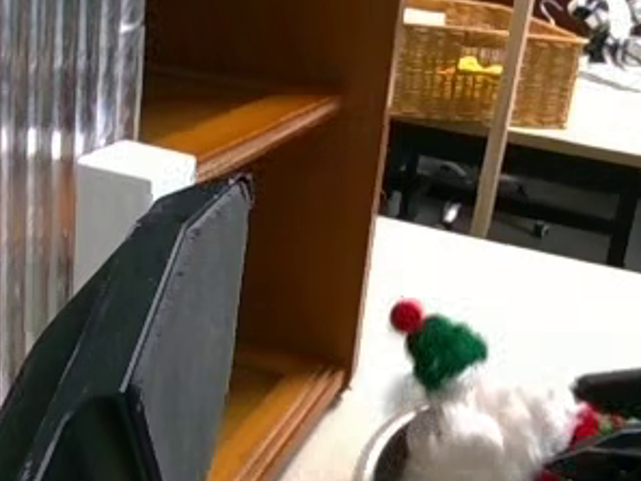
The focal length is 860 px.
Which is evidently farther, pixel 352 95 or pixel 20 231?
pixel 352 95

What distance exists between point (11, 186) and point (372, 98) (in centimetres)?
25.1

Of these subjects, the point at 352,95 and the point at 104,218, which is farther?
the point at 352,95

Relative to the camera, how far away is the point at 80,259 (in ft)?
0.808

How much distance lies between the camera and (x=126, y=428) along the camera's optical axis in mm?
75

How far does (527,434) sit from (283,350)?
0.209 metres

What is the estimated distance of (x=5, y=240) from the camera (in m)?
0.218

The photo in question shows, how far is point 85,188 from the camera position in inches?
9.44

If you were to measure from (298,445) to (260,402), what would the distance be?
0.102ft

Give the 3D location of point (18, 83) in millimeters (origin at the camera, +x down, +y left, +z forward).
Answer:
(-38, 70, 208)

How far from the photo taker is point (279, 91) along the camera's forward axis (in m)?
0.432

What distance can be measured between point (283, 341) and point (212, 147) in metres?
0.233

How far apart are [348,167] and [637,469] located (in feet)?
0.700

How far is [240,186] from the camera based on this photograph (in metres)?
0.111

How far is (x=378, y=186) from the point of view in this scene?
45.9 centimetres

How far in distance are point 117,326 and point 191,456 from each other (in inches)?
0.66

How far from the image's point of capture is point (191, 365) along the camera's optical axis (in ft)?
0.293

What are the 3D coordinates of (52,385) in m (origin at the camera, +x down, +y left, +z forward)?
(0.012, 0.022, 0.076)

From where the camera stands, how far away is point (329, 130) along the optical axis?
452 millimetres

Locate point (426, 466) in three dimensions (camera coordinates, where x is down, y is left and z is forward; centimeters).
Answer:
(9.0, -4.3, 34.8)
